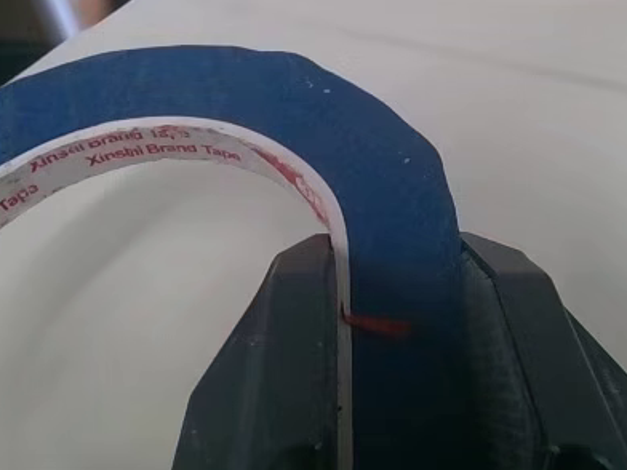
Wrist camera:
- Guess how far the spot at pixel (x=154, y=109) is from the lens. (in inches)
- Approximately 4.5 inches
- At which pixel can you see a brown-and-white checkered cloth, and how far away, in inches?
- Not in the image
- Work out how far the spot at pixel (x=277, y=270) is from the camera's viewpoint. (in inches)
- Approximately 3.2 inches
